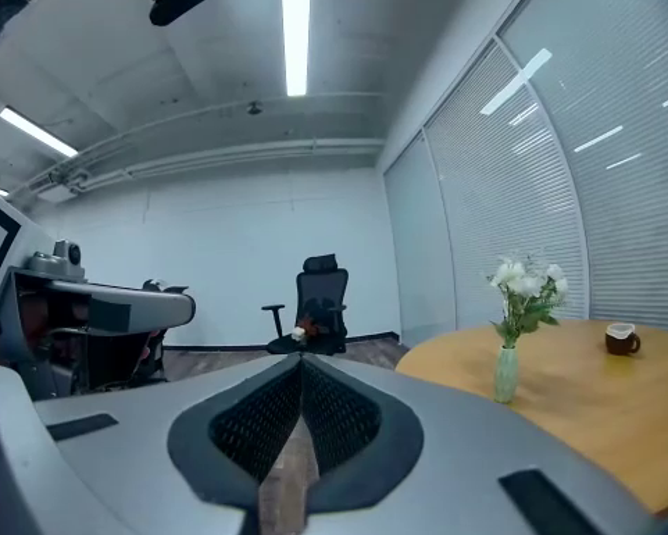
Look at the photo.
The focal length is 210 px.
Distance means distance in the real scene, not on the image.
direct distance the spot at (213, 209)–the spot at (231, 206): 0.28m
direct distance the spot at (231, 324)–the spot at (342, 97): 3.44m
direct distance the spot at (314, 285)–the spot at (129, 274): 2.95m
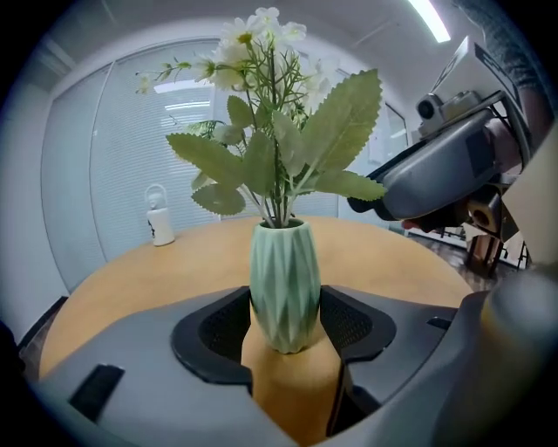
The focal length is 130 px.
direct distance the spot at (344, 216)–the spot at (191, 119): 1.53m
direct distance the spot at (365, 163)–the spot at (209, 269): 1.67m
direct distance the spot at (247, 305)–the spot at (190, 171): 0.93m
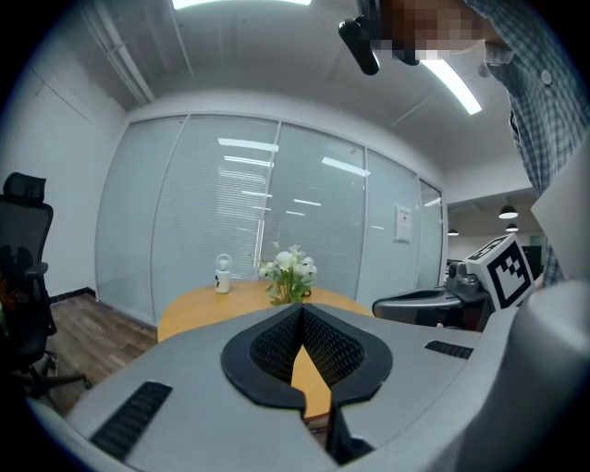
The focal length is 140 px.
direct distance the spot at (276, 155)–the spot at (353, 254): 1.27m
direct distance the spot at (335, 106)–the spot at (173, 212): 2.23m
direct distance the spot at (314, 229)–the spot at (412, 233): 1.48m
